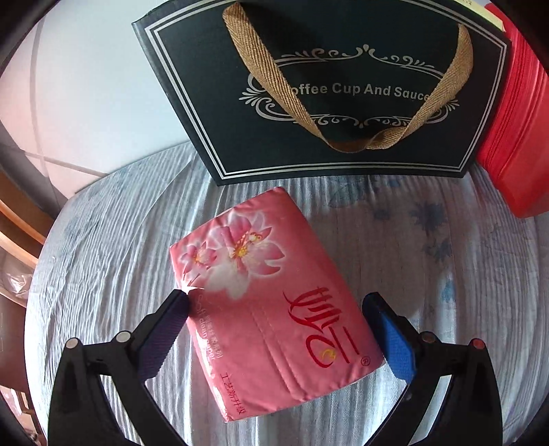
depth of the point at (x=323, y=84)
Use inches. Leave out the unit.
4
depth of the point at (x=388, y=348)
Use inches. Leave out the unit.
3
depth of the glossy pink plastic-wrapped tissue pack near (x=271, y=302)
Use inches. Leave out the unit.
4
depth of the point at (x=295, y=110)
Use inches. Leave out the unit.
4
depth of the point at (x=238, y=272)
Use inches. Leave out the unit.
4
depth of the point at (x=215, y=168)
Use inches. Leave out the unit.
7
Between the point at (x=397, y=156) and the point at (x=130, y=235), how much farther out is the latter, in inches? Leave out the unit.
2
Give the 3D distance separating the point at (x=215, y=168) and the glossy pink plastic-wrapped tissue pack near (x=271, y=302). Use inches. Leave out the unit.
6
